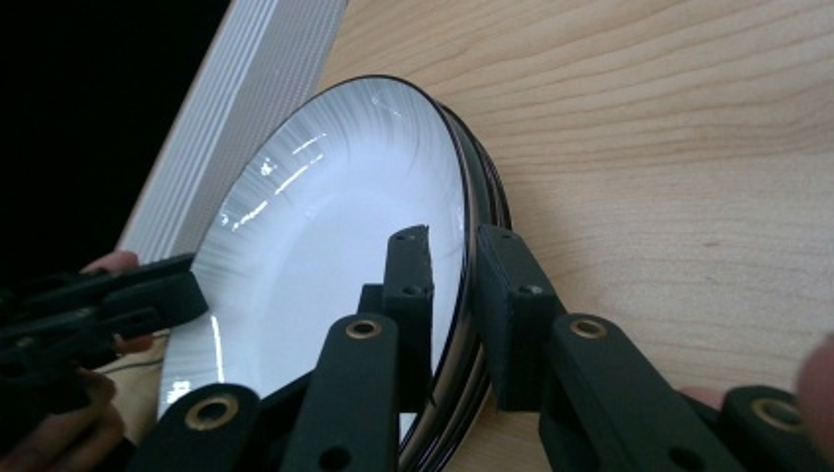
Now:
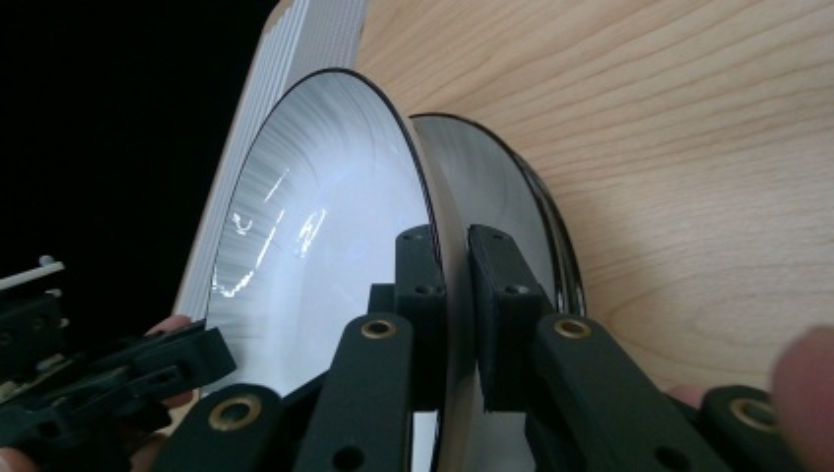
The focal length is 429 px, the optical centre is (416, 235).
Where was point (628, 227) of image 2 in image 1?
[560, 217]
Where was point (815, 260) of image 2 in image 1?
[690, 258]
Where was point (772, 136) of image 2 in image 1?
[679, 158]
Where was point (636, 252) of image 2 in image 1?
[563, 239]
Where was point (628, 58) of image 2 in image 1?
[584, 72]
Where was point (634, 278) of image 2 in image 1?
[558, 259]
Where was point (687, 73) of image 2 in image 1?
[627, 95]
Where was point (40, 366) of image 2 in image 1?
out of view
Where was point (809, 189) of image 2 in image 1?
[696, 203]
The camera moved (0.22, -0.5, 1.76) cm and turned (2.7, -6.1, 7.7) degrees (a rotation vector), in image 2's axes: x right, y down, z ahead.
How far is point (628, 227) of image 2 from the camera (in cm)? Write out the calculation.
In image 1: (560, 217)
Lens distortion: small
With the camera's turn undone = (560, 217) rotated by (-2.7, 6.1, -7.7) degrees = (610, 214)
Parallax in x = 610 - 628 = -18 px
Pixels from centre = 610 - 416 = 194 px
Depth = (focal length * move right - pixels from centre * move ahead) / parallax = (429 * 0.22 - 194 * 1.76) / (-18) = (94.38 - 341.44) / (-18) = -247.06 / (-18) = 13.7 cm
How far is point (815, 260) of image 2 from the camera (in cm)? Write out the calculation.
In image 1: (690, 258)
Lens distortion: small
With the camera's turn undone = (690, 258) rotated by (-2.7, 6.1, -7.7) degrees = (762, 238)
Parallax in x = 762 - 815 = -53 px
Pixels from centre = 762 - 416 = 346 px
Depth = (focal length * move right - pixels from centre * move ahead) / parallax = (429 * 0.22 - 346 * 1.76) / (-53) = (94.38 - 608.96) / (-53) = -514.58 / (-53) = 9.7 cm
